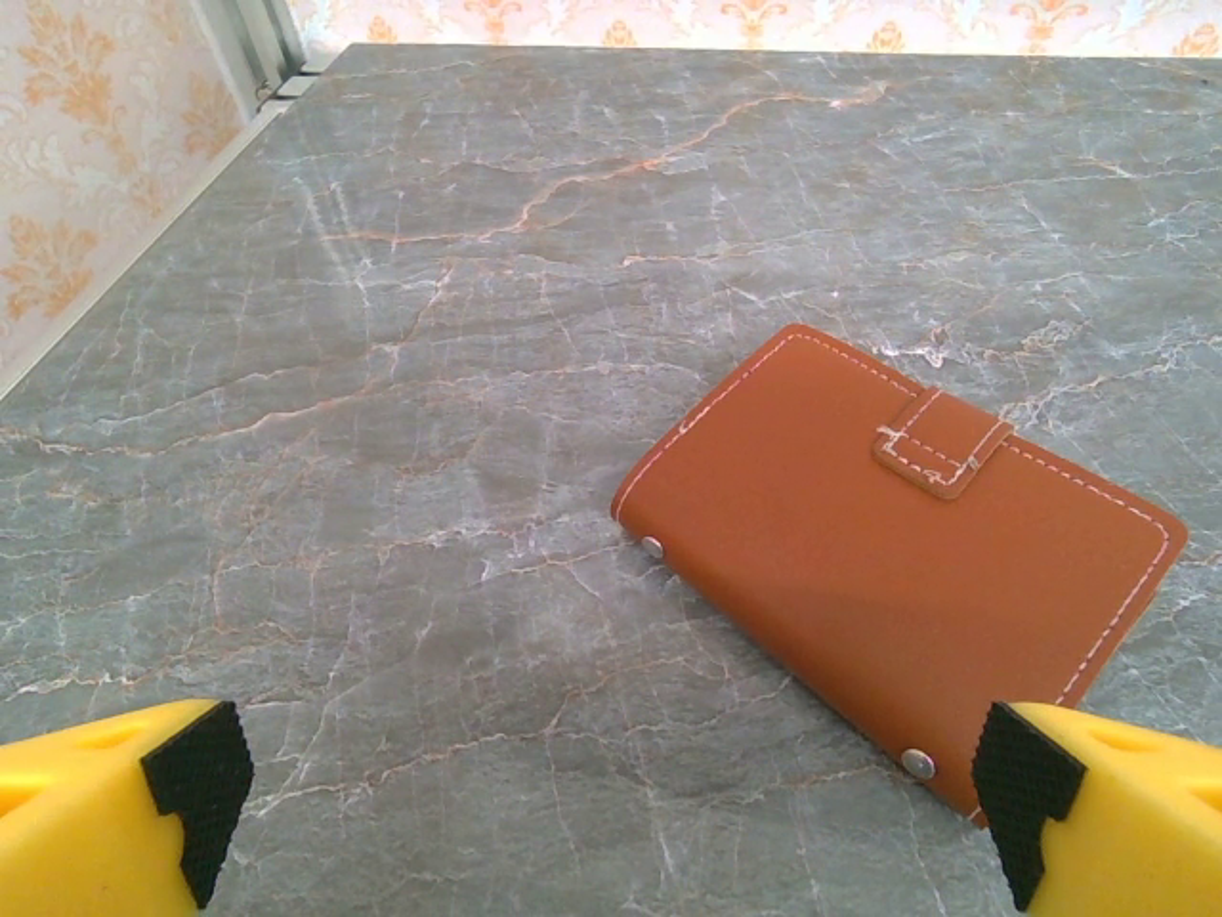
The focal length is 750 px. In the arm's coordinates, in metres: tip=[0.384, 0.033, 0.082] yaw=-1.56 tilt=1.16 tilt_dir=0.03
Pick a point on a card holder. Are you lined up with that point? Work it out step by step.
Card holder: at (927, 564)
Going straight down, the gripper lands at: (627, 872)
Gap right in the picture ≈ 0.067 m
Gap up in the picture ≈ 0.055 m
Picture right, in the arm's axes = (cos(yaw), sin(yaw)) = (cos(-1.56), sin(-1.56)) = (0.011, -1.000)
Picture up, in the arm's axes = (-sin(yaw), cos(yaw)) = (1.000, 0.011)
Move = gap right · picture right + gap up · picture up = 0.067 · (0.011, -1.000) + 0.055 · (1.000, 0.011) = (0.056, -0.066) m
New position = tip + move = (0.384, 0.033) + (0.056, -0.066) = (0.440, -0.033) m
Distance to move = √(0.056² + (-0.066)²) = 0.087 m
Lined up (within 0.02 m)? 0.087 ≥ 0.02, so no
